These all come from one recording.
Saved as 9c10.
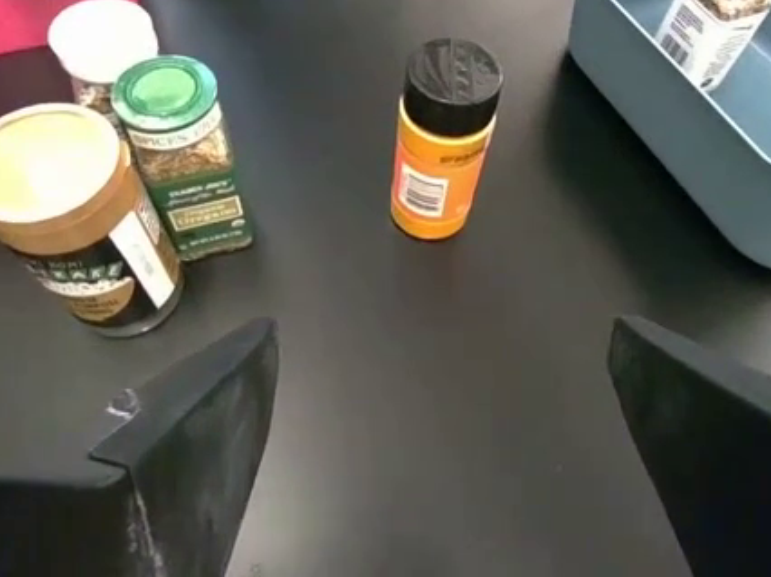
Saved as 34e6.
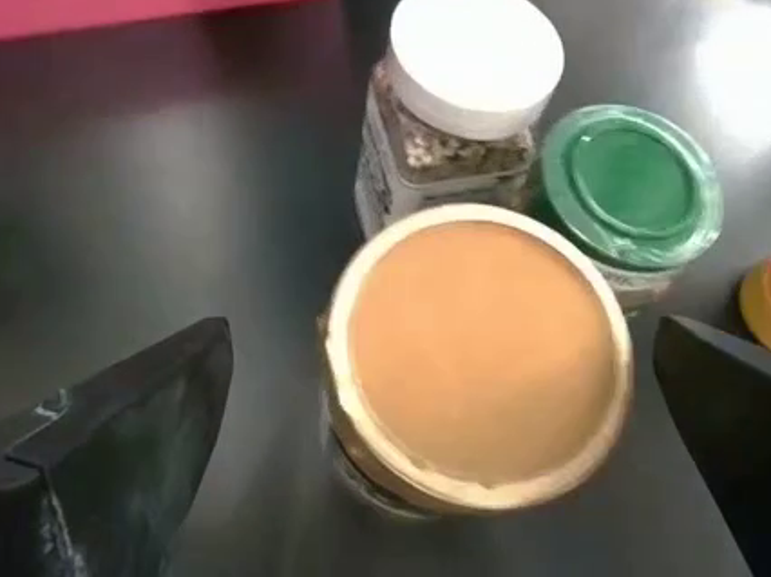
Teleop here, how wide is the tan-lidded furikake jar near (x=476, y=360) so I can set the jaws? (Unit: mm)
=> 58 mm
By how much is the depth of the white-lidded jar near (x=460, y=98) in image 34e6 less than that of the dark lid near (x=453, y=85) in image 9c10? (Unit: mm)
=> 119 mm
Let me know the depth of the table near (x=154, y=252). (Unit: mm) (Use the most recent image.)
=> 227 mm
